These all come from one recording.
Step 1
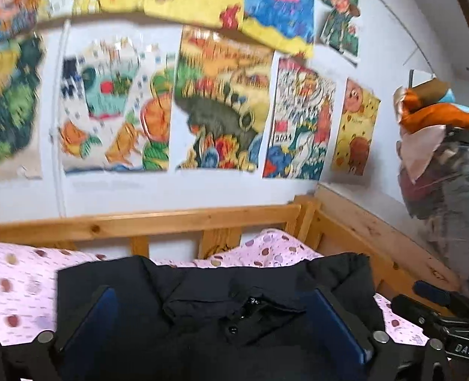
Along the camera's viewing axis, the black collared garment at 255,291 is 28.5 cm out.
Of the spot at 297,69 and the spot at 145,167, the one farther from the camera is the spot at 297,69.
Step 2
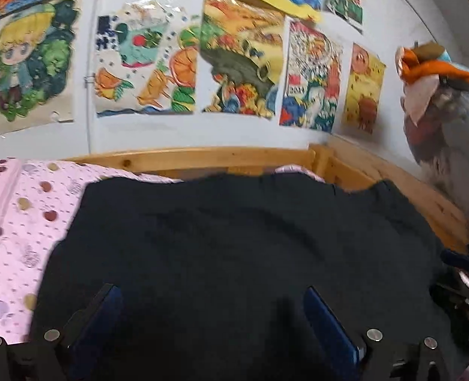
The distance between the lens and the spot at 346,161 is 71.7 cm.
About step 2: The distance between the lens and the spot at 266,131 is 72.5 cm.
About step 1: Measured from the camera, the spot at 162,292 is 27.6 cm away.
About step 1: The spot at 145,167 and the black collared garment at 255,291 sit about 39.1 cm from each other.
